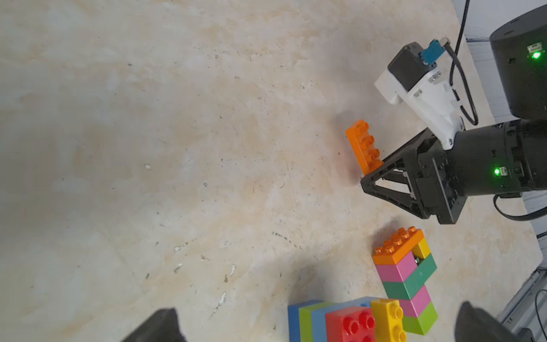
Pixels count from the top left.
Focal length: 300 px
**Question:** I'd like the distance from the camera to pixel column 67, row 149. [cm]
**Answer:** 22.4 centimeters

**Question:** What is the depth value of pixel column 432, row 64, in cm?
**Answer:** 23.1 centimeters

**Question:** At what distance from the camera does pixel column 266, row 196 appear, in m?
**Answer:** 0.286 meters

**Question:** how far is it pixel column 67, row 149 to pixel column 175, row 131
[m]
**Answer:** 0.072 meters

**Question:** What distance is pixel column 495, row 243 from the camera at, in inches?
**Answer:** 18.5 inches

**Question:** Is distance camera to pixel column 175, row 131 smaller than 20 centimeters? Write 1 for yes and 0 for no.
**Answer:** 0

